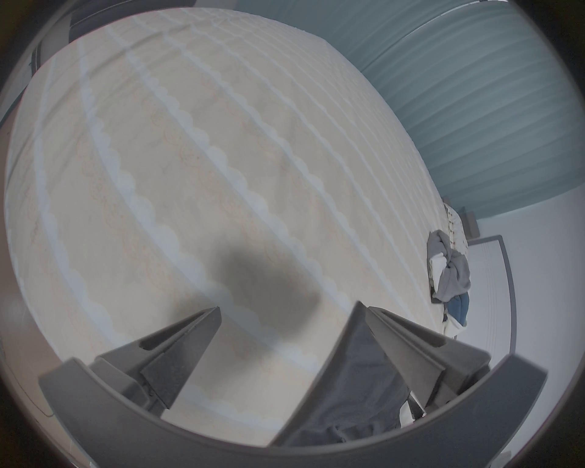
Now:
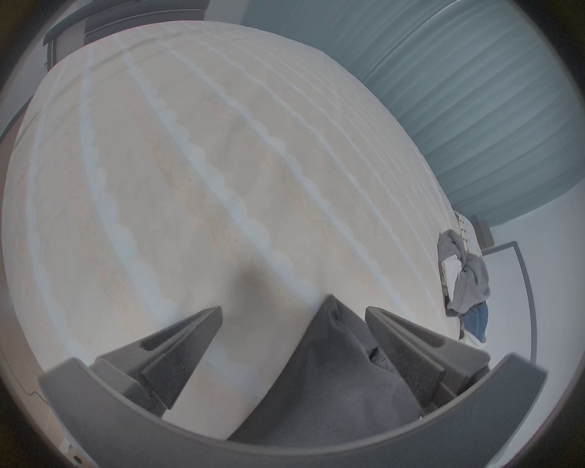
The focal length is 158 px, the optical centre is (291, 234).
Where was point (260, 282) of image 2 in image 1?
[318, 298]
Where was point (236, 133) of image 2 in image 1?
[285, 173]
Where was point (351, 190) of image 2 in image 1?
[367, 213]
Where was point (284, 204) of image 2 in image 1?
[327, 238]
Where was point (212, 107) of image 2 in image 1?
[257, 140]
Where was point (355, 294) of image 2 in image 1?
[369, 295]
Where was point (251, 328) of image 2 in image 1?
[315, 328]
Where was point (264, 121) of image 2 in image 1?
[302, 154]
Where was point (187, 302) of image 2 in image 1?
[279, 322]
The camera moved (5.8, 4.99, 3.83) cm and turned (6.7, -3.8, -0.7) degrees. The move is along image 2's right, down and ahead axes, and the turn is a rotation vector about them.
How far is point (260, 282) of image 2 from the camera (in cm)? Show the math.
Match in image 1: (318, 298)
Lens distortion: small
With the camera's turn undone = (318, 298) rotated by (-6.7, 3.8, 0.7) degrees = (330, 322)
Shift in x = 330 - 260 = 70 px
Pixels from centre = 330 - 291 = 39 px
Depth = (focal length * move right - pixels from centre * move ahead) / shift = (158 * 5.8 - 39 * 3.83) / 70 = (916.4 - 149.37) / 70 = 767.03 / 70 = 11.0 cm
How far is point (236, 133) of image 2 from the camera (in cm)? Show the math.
Match in image 1: (285, 173)
Lens distortion: too large to triangulate
Depth: about 13.1 cm
